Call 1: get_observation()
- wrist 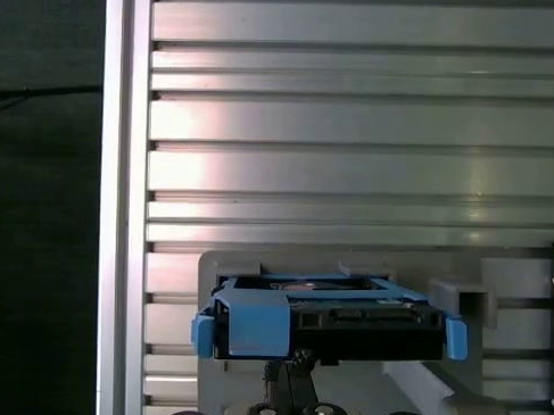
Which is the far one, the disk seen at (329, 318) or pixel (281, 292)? Depth comparison of the disk seen at (329, 318) and pixel (281, 292): the farther is pixel (281, 292).
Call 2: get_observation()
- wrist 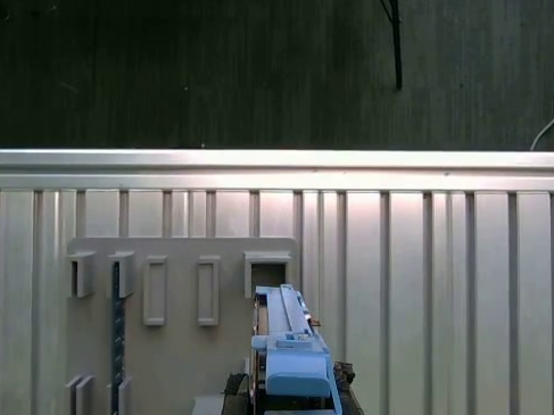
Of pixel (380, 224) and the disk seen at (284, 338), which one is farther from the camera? In terms of distance to the camera, between the disk seen at (284, 338) and pixel (380, 224) the larger belongs to pixel (380, 224).
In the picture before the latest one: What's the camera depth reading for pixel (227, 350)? Pixel (227, 350) has a depth from the camera of 19.2 cm.
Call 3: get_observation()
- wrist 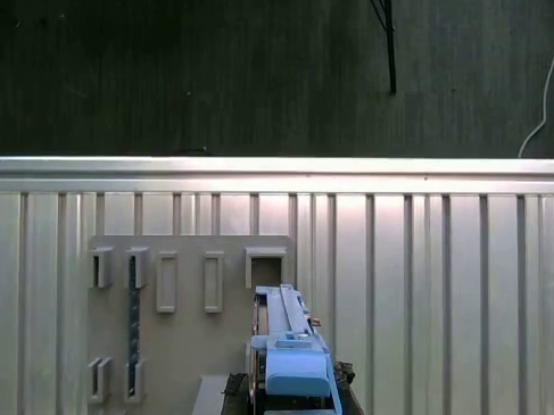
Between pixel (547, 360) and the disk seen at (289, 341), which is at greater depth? From the camera's viewpoint, the farther of pixel (547, 360) and the disk seen at (289, 341) is pixel (547, 360).
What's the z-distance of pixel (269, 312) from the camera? Pixel (269, 312) sits 20.7 cm from the camera.
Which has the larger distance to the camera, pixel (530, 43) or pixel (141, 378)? When pixel (530, 43) and pixel (141, 378) are compared by camera distance, the farther is pixel (530, 43).
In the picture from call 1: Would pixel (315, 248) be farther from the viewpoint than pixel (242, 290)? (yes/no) Yes
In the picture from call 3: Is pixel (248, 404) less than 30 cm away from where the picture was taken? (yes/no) Yes
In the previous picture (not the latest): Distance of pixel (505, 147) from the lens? In camera coordinates, pixel (505, 147) has a depth of 125.5 cm.
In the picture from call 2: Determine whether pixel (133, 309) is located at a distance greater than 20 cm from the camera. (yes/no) Yes
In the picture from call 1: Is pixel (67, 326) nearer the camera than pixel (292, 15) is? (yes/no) No
